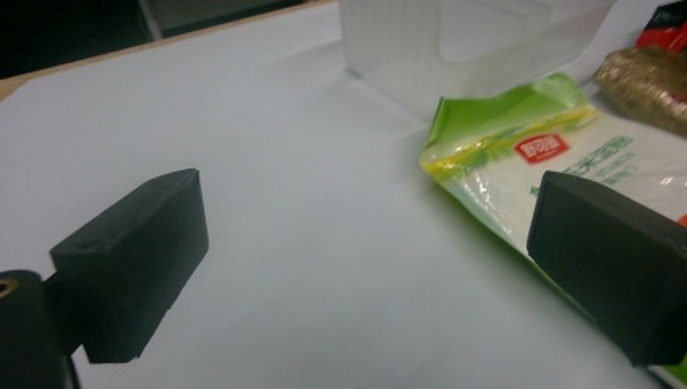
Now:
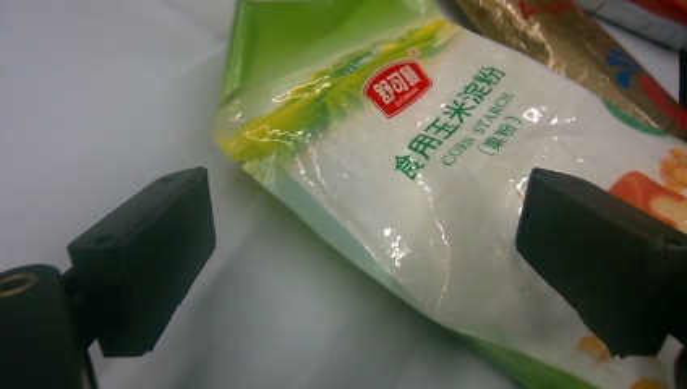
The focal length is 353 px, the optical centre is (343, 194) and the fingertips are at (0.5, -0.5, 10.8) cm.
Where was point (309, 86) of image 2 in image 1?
[477, 144]
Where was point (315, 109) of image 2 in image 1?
[479, 155]
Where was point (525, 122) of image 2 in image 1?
[641, 169]
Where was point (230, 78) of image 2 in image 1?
[432, 136]
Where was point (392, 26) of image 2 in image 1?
[544, 114]
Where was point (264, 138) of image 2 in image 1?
[447, 167]
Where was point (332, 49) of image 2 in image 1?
[497, 125]
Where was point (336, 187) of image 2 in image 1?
[487, 195]
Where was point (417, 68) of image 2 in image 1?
[558, 138]
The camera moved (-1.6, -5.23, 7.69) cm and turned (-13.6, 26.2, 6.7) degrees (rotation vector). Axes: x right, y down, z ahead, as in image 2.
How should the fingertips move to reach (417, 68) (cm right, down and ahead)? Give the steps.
Same point in image 1: (558, 138)
Lens distortion: small
Corrected for the turn = (558, 138) rotated by (13.6, -26.2, -6.7) degrees = (370, 47)
Shift in x = 370 - 417 = -47 px
Pixels from centre = 370 - 343 = 27 px
Depth = (focal length · move right - pixels from centre · move ahead) / shift = (353 · (-1.6) - 27 · 7.69) / (-47) = (-564.8 - 207.63) / (-47) = -772.43 / (-47) = 16.4 cm
Right of the camera = (x - centre x) · depth / focal length = (417 - 343) · 16.4 / 353 = 3.4 cm
Down from the camera = (y - centre y) · depth / focal length = (68 - 194) · 16.4 / 353 = -5.9 cm
Offset = (right, down, depth) - fingertips = (3.4, -5.9, 16.4) - (0.5, -0.5, 10.8) = (2.9, -5.4, 5.6) cm
If I closed now, would that point be between the fingertips? no
